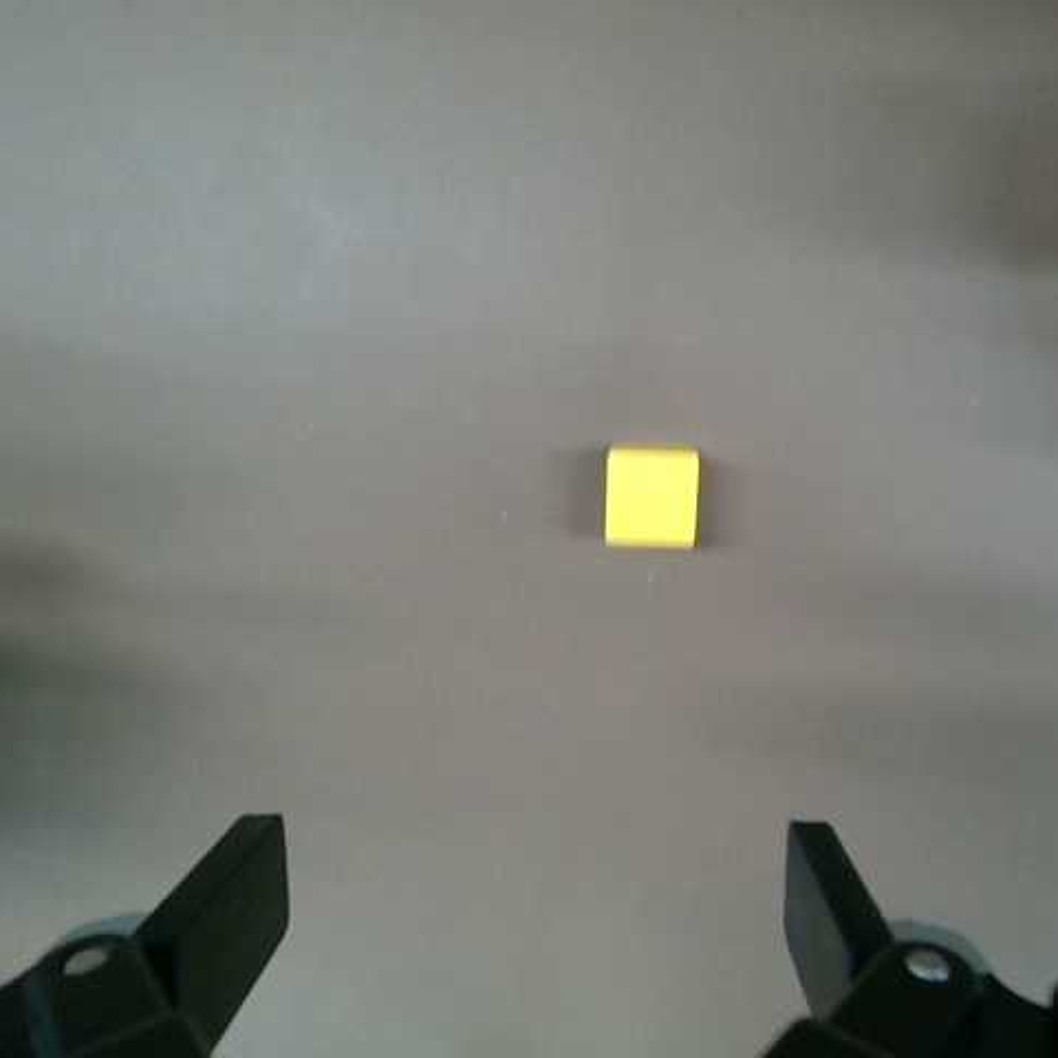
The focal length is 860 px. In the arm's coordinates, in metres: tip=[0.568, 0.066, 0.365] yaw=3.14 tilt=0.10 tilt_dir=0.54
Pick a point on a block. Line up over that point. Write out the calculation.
Block: pixel (653, 497)
Where the gripper would land: (622, 544)
Offset right in the image ≈ 0.018 m
Offset up in the image ≈ 0.026 m
Image right, in the arm's axes = (cos(yaw), sin(yaw)) = (cos(3.14), sin(3.14)) = (-1.000, 0.002)
Image up, in the arm's axes = (-sin(yaw), cos(yaw)) = (-0.002, -1.000)
Move = offset right × image right + offset up × image up = 0.018 × (-1.000, 0.002) + 0.026 × (-0.002, -1.000) = (-0.018, -0.026) m
Target = tip + move = (0.568, 0.066) + (-0.018, -0.026) = (0.550, 0.040) m
Length of the move = √((-0.018)² + (-0.026)²) = 0.032 m
Lined up before the move (within 0.02 m)? 0.032 ≥ 0.02, so no
